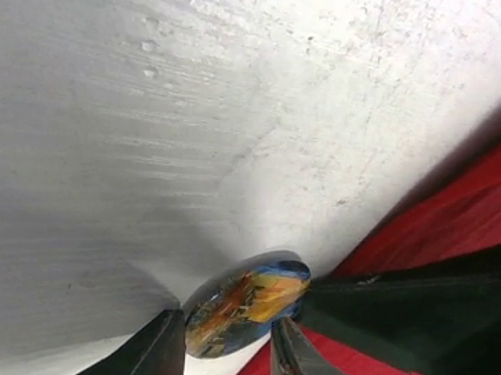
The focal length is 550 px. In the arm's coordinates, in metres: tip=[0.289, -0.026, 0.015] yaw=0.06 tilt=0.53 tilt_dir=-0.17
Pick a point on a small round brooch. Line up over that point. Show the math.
Small round brooch: pixel (246, 305)
Where the gripper would land: (215, 310)
Gap right in the picture ≈ 0.010 m
Gap up in the picture ≈ -0.005 m
Picture right, in the arm's axes = (cos(yaw), sin(yaw)) = (cos(0.06), sin(0.06)) = (0.998, 0.060)
Picture up, in the arm's axes = (-sin(yaw), cos(yaw)) = (-0.060, 0.998)
Move = gap right × picture right + gap up × picture up = 0.010 × (0.998, 0.060) + (-0.005) × (-0.060, 0.998) = (0.010, -0.004) m
New position = tip + move = (0.289, -0.026) + (0.010, -0.004) = (0.299, -0.030) m
Distance to move = √(0.010² + (-0.004)²) = 0.011 m
Already lined up (within 0.02 m)? 0.011 < 0.02, so yes
